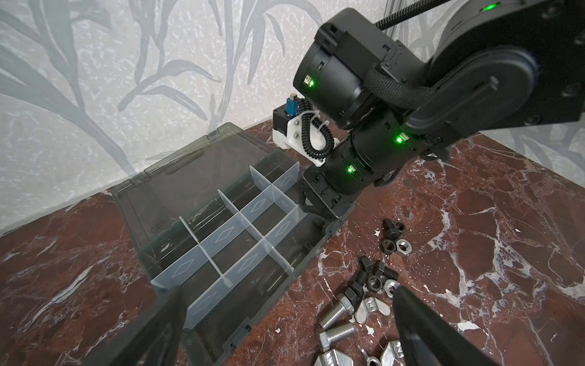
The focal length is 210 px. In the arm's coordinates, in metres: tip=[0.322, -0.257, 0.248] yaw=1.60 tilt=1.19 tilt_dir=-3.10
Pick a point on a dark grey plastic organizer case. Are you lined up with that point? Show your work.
Dark grey plastic organizer case: at (224, 235)
Going straight down, the gripper lands at: (297, 350)
Gap right in the picture ~ -0.116 m
Gap up in the picture ~ 0.140 m
Picture right, in the arm's axes = (cos(yaw), sin(yaw)) = (cos(1.60), sin(1.60)) = (-0.029, 1.000)
Picture up, in the arm's axes = (-sin(yaw), cos(yaw)) = (-1.000, -0.029)
Move = gap right * picture right + gap up * picture up = -0.116 * (-0.029, 1.000) + 0.140 * (-1.000, -0.029) = (-0.137, -0.120) m
Target = tip + move = (0.322, -0.257) + (-0.137, -0.120) = (0.185, -0.377) m
Distance to move = sqrt((-0.137)**2 + (-0.120)**2) = 0.182 m
Lined up (within 0.02 m)? 0.182 >= 0.02, so no
